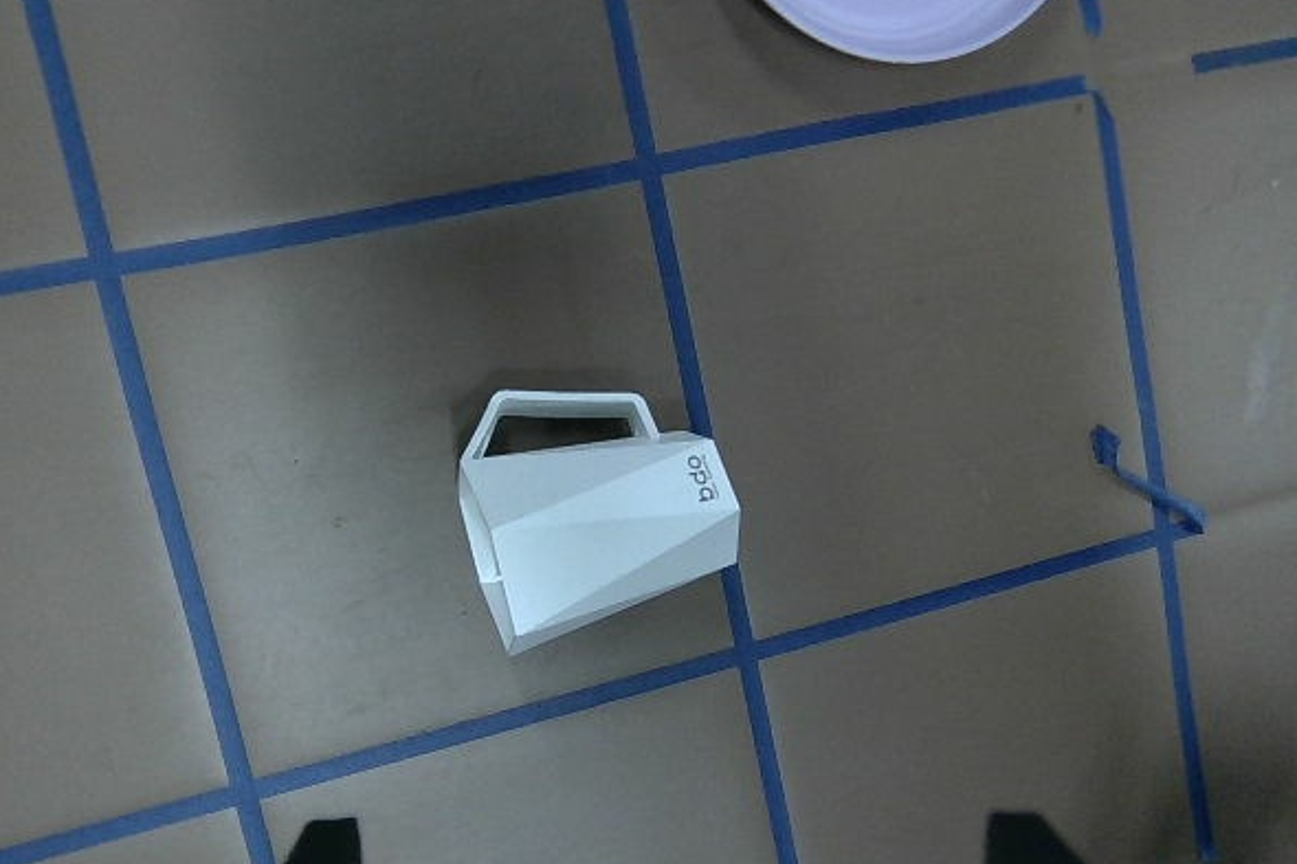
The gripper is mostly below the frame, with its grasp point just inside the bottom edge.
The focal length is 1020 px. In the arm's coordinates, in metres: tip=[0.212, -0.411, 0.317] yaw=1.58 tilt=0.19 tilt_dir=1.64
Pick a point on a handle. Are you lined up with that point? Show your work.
Handle: at (513, 403)
Going straight down, the gripper lands at: (517, 555)
Error right in the image ≈ 0.006 m
Error up in the image ≈ 0.057 m
Image right, in the arm's axes = (cos(yaw), sin(yaw)) = (cos(1.58), sin(1.58)) = (-0.009, 1.000)
Image up, in the arm's axes = (-sin(yaw), cos(yaw)) = (-1.000, -0.009)
Move = error right × image right + error up × image up = 0.006 × (-0.009, 1.000) + 0.057 × (-1.000, -0.009) = (-0.057, 0.005) m
Goal = tip + move = (0.212, -0.411) + (-0.057, 0.005) = (0.155, -0.406) m
Distance to move = √((-0.057)² + 0.005²) = 0.057 m
Lined up (within 0.02 m)? 0.057 ≥ 0.02, so no
